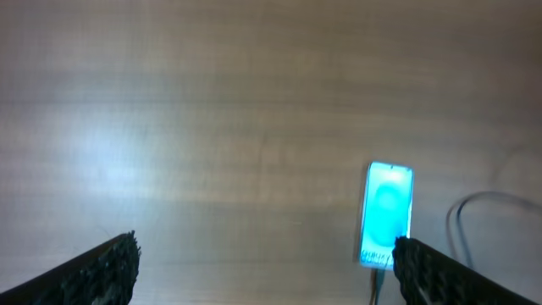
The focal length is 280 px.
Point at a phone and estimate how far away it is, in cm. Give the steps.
Position in the image: (390, 177)
Opposite edges: (381, 267), (391, 165)
Size in the image = √((391 − 381)² + (267 − 165)²) = 102 px
Actual size ≈ 15.1 cm
Depth = focal length × actual size / size in the image = 280 × 15.1 / 102 = 41.5 cm
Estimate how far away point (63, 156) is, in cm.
37.8
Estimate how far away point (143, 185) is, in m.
0.38
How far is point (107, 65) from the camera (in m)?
0.41
